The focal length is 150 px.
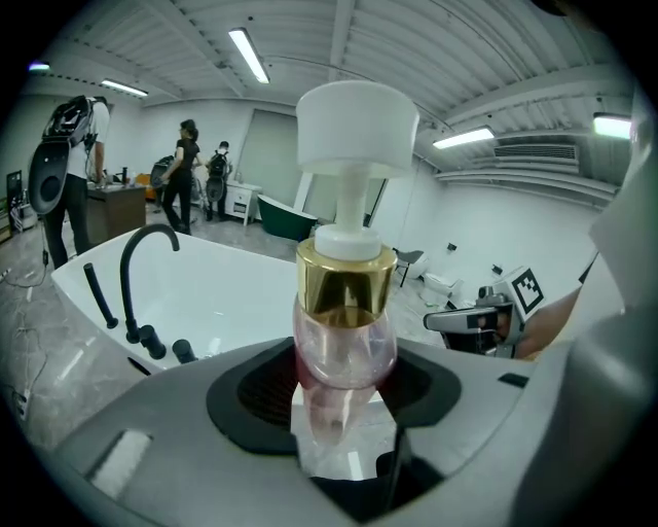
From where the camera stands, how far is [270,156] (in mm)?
2956

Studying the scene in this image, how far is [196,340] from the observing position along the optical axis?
2.215ft

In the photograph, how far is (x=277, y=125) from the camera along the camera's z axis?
2.692 meters

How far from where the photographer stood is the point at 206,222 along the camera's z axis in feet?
7.930

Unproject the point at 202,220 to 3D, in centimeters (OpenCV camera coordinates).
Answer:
(-249.0, -79.7, 243.2)

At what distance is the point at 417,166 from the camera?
3.188 meters

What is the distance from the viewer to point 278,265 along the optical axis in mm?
902

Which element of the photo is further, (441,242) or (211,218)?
(441,242)

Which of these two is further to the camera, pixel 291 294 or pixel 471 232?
pixel 471 232

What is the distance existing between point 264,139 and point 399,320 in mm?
4328

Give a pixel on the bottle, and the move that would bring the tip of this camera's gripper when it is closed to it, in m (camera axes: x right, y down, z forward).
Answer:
(343, 340), offset (-0.002, -0.014, -0.036)

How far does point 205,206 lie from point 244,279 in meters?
2.842

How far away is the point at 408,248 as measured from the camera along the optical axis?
3986 millimetres

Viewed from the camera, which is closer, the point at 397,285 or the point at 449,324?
the point at 449,324

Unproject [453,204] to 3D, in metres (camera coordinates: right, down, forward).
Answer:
(2.899, -1.374, 3.007)

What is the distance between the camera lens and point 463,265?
2.577m

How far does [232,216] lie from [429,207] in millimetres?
4778

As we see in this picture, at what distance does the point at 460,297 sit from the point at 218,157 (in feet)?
16.992
